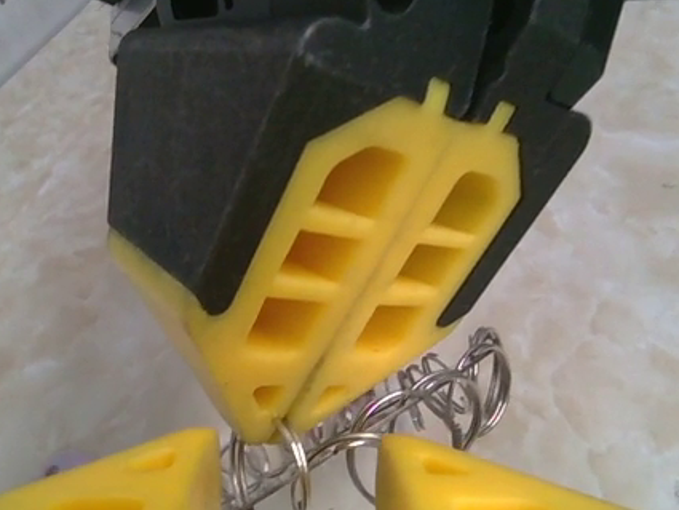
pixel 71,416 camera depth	27.3 centimetres.
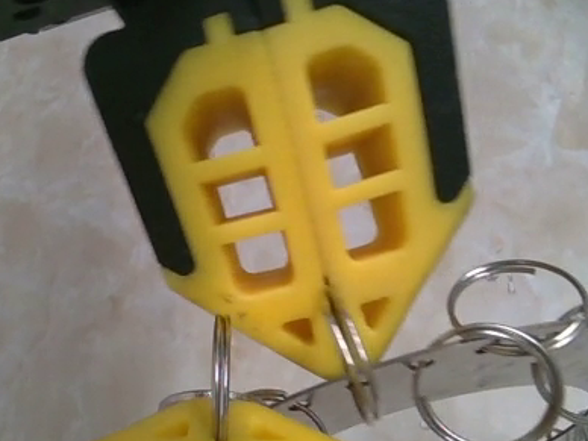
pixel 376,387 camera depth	10.9 centimetres.
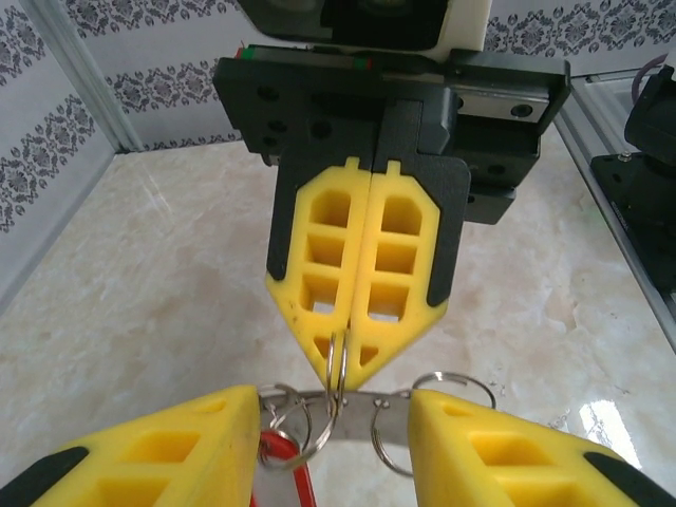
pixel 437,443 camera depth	7.1 centimetres.
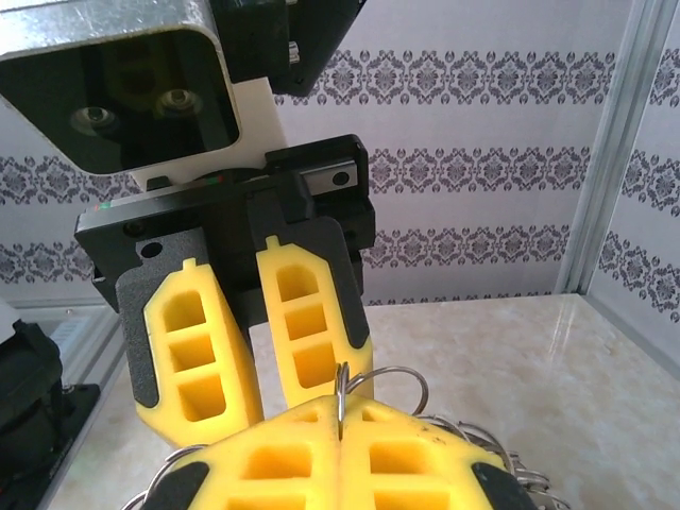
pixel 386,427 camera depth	7.4 centimetres.
